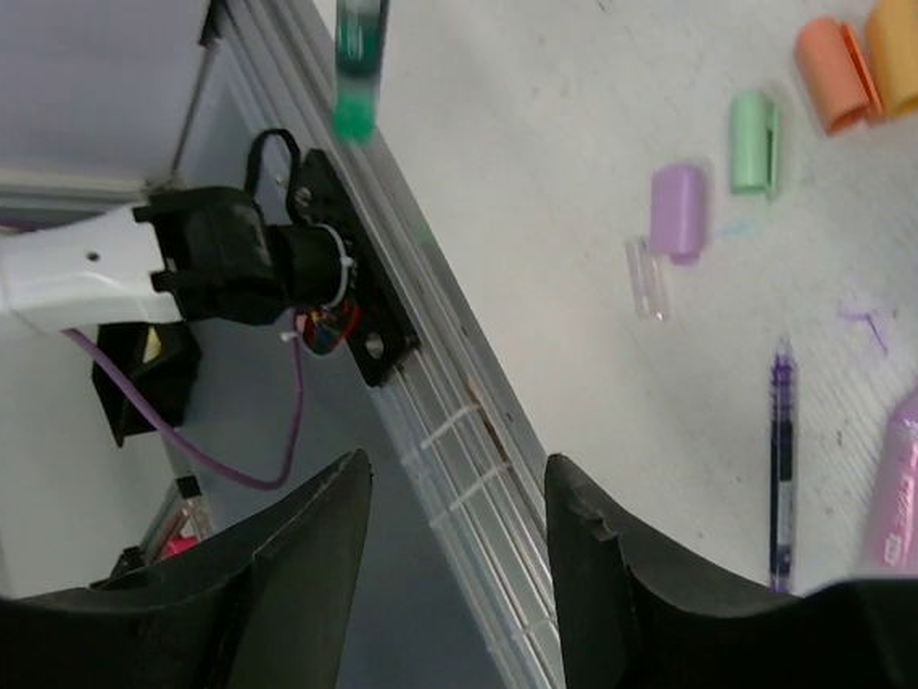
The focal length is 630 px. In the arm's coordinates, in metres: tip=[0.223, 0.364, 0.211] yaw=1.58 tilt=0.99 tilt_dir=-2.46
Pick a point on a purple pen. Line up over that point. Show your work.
Purple pen: pixel (781, 422)
Spot straight below the gripper: (765, 381)
Offset right in the image ≈ 0.011 m
Offset up in the image ≈ -0.017 m
Image right, in the arm's axes = (cos(yaw), sin(yaw)) = (cos(1.58), sin(1.58)) = (-0.009, 1.000)
Image up, in the arm's axes = (-sin(yaw), cos(yaw)) = (-1.000, -0.009)
Move = offset right × image right + offset up × image up = 0.011 × (-0.009, 1.000) + (-0.017) × (-1.000, -0.009) = (0.017, 0.011) m
Target = tip + move = (0.223, 0.364) + (0.017, 0.011) = (0.240, 0.375) m
Length of the move = √(0.017² + 0.011²) = 0.02025 m
Lined up already (within 0.02 m)? 0.02025 ≥ 0.02, so no
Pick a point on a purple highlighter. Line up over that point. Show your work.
Purple highlighter: pixel (678, 185)
Spot straight below the gripper: (765, 381)
Offset right in the image ≈ -0.039 m
Offset up in the image ≈ 0.088 m
Image right, in the arm's axes = (cos(yaw), sin(yaw)) = (cos(1.58), sin(1.58)) = (-0.009, 1.000)
Image up, in the arm's axes = (-sin(yaw), cos(yaw)) = (-1.000, -0.009)
Move = offset right × image right + offset up × image up = -0.039 × (-0.009, 1.000) + 0.088 × (-1.000, -0.009) = (-0.088, -0.040) m
Target = tip + move = (0.223, 0.364) + (-0.088, -0.040) = (0.135, 0.324) m
Length of the move = √((-0.088)² + (-0.040)²) = 0.097 m
Lined up already (within 0.02 m)? 0.097 ≥ 0.02, so no
